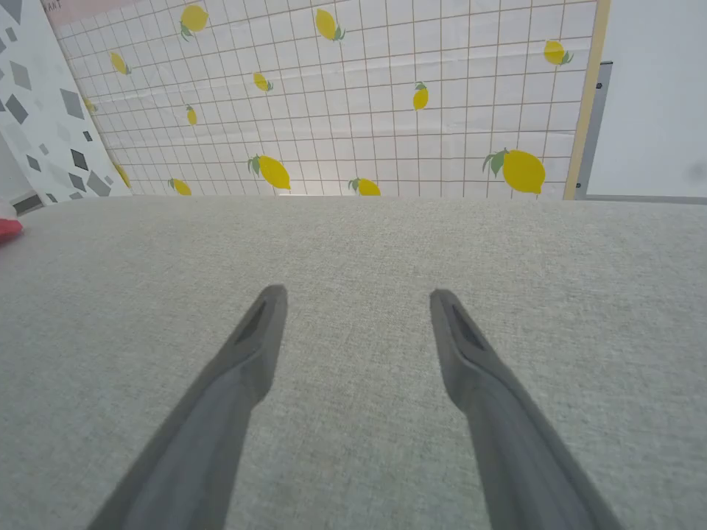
### What depth would a depth sensor at the camera report for the white gridded wall @ (389,111) in cm? Leave out the unit.
75.3

### Can you tell if pixel (270,409) is closer to the camera than pixel (539,235)?
Yes.

### what is distance of pixel (5,121) to the camera
(Unit: cm) Leave out the unit.
117.0

### What's the distance from my viewpoint to pixel (409,102) in cm? Leave out the unit.
73.0

### Given pixel (429,210) and pixel (397,411), return the one closer to the camera.
pixel (397,411)

